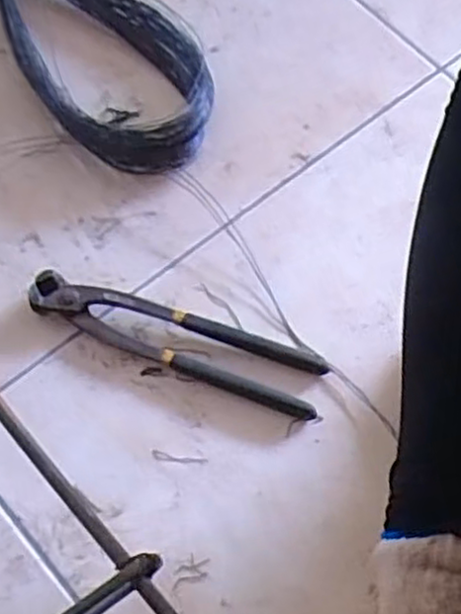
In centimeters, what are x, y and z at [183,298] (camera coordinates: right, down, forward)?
(-3.4, -0.6, 54.3)

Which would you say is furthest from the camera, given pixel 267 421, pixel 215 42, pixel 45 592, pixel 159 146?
pixel 215 42

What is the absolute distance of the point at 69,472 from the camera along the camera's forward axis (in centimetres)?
48.8

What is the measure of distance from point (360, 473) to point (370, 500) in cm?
2.0

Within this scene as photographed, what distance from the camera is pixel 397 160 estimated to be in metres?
0.606

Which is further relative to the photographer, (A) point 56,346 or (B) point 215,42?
(B) point 215,42

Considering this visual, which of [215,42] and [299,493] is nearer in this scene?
[299,493]

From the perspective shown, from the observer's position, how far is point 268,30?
0.657m

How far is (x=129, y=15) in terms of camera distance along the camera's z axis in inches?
25.36

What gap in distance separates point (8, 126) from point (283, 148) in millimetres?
217

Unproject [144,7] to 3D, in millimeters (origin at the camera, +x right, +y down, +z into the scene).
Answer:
(-70, -246, 643)

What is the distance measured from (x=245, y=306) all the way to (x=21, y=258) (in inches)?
6.85

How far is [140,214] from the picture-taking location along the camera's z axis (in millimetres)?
580

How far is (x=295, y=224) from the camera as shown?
1.887 ft

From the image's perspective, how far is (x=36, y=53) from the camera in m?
0.623

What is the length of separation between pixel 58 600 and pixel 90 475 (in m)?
0.083

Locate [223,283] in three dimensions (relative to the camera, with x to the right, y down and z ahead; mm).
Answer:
(-5, -17, 552)

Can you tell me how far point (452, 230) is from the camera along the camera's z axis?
382 mm

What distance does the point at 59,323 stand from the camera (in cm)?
53.5

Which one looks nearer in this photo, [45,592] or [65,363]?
[45,592]

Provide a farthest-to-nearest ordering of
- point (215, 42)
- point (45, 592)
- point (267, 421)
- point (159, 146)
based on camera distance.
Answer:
1. point (215, 42)
2. point (159, 146)
3. point (267, 421)
4. point (45, 592)

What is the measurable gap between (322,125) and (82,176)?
20.1cm

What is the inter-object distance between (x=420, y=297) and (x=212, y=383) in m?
0.177
